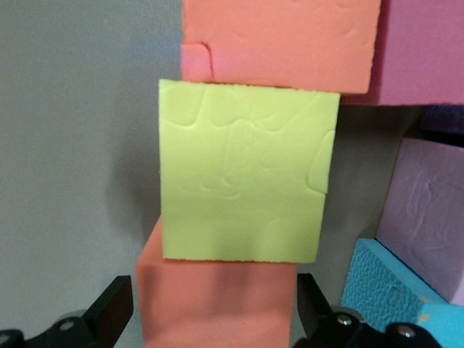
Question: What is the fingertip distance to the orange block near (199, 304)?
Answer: 56 mm

